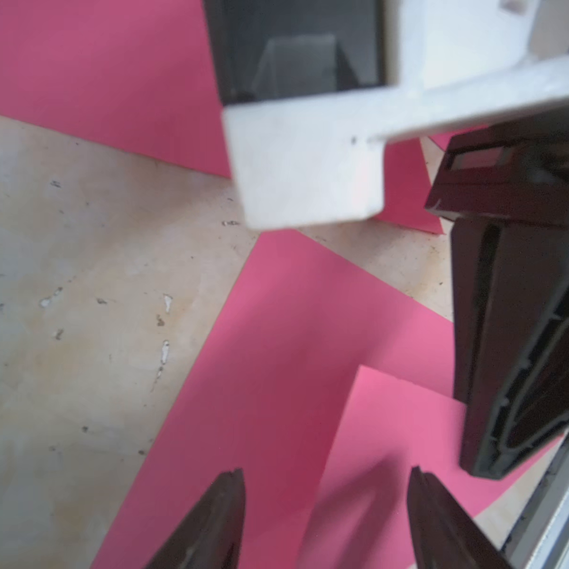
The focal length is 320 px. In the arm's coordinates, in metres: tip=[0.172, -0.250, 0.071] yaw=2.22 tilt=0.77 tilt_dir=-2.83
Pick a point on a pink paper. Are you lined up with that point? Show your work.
Pink paper: at (311, 318)
Spot straight below the gripper: (313, 475)
Error right in the image ≈ 0.017 m
Error up in the image ≈ 0.054 m
Image right, in the arm's axes = (cos(yaw), sin(yaw)) = (cos(2.22), sin(2.22)) = (-0.605, 0.797)
Image up, in the arm's axes = (-sin(yaw), cos(yaw)) = (-0.797, -0.605)
Move = error right × image right + error up × image up = 0.017 × (-0.605, 0.797) + 0.054 × (-0.797, -0.605) = (-0.053, -0.019) m
Target = tip + move = (0.172, -0.250) + (-0.053, -0.019) = (0.119, -0.269) m
Distance to move = √((-0.053)² + (-0.019)²) = 0.056 m
Lined up (within 0.02 m)? 0.056 ≥ 0.02, so no
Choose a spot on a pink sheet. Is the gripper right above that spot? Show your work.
Pink sheet: at (96, 69)
Spot straight below the gripper: (313, 475)
Error right in the image ≈ -0.094 m
Error up in the image ≈ 0.163 m
Image right, in the arm's axes = (cos(yaw), sin(yaw)) = (cos(2.22), sin(2.22)) = (-0.605, 0.797)
Image up, in the arm's axes = (-sin(yaw), cos(yaw)) = (-0.797, -0.605)
Move = error right × image right + error up × image up = -0.094 × (-0.605, 0.797) + 0.163 × (-0.797, -0.605) = (-0.073, -0.174) m
Target = tip + move = (0.172, -0.250) + (-0.073, -0.174) = (0.099, -0.424) m
Distance to move = √((-0.073)² + (-0.174)²) = 0.189 m
Lined up (within 0.02 m)? 0.189 ≥ 0.02, so no
